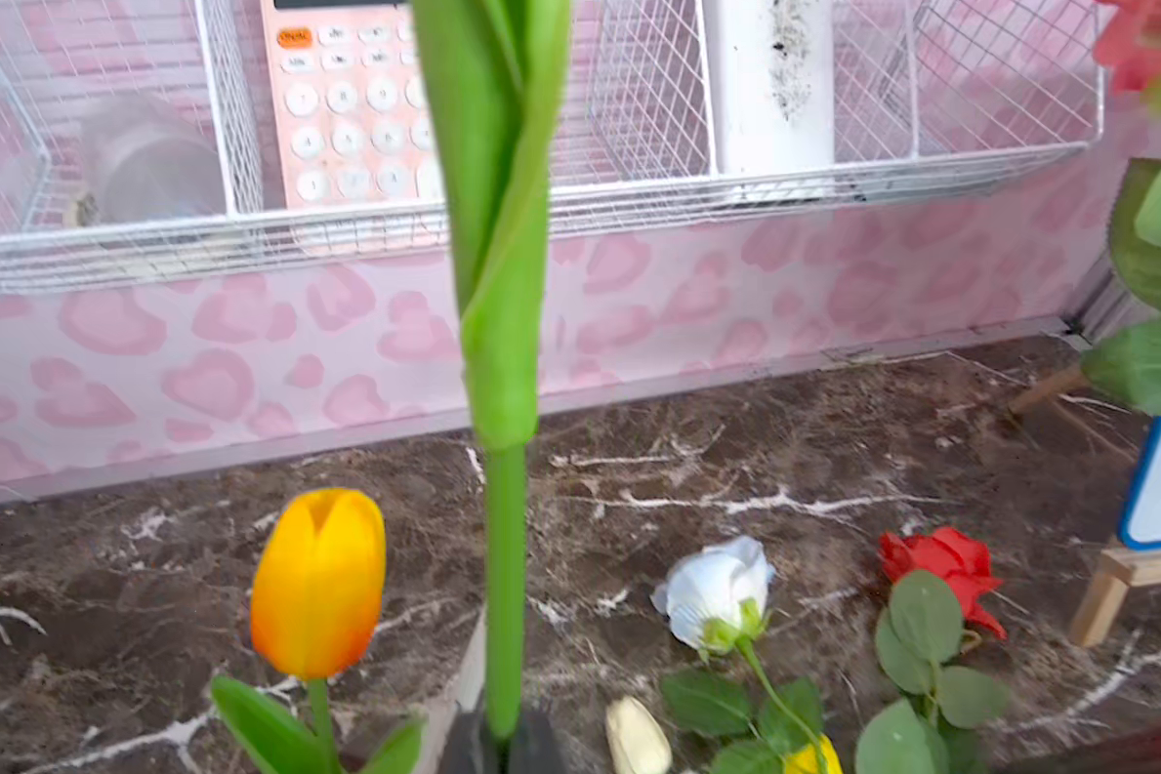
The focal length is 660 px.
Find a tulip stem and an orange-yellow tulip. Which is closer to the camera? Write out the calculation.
Tulip stem: at (506, 464), depth: about 7.5 cm
Orange-yellow tulip: at (323, 557), depth: about 15.6 cm
Comparison: 7.5 < 15.6
Closer: tulip stem
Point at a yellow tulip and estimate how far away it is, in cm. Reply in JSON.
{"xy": [799, 773], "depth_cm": 38.6}
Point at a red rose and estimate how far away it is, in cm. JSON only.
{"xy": [948, 553], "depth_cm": 44.9}
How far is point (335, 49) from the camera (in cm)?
30.8
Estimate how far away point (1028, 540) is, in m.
0.523
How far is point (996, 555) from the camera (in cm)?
51.4
